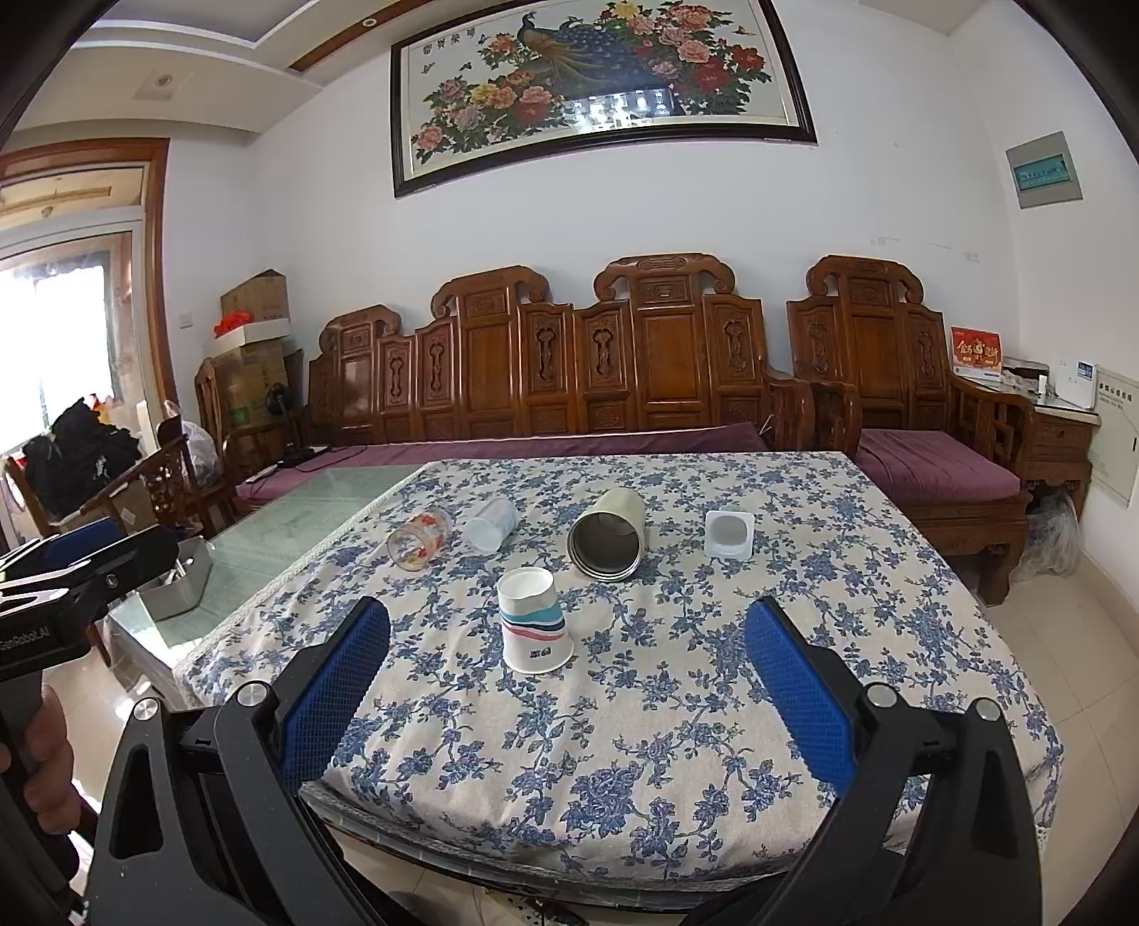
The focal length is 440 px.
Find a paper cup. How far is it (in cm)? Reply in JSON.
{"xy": [535, 641], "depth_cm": 38.6}
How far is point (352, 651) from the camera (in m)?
0.090
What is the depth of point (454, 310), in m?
1.732
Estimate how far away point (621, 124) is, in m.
1.311
